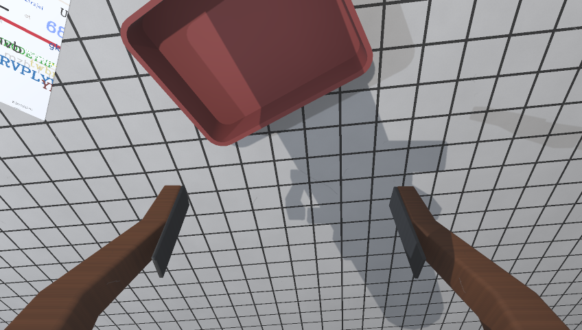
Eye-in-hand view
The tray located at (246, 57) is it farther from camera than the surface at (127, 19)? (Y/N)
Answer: Y.
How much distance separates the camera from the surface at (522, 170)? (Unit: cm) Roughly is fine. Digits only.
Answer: 30
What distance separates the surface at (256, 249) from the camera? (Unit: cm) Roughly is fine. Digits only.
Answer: 36
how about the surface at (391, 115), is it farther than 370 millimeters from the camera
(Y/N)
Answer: N.
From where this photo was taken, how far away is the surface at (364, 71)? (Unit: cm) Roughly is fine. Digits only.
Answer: 21
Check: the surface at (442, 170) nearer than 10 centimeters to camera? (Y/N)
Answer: N.
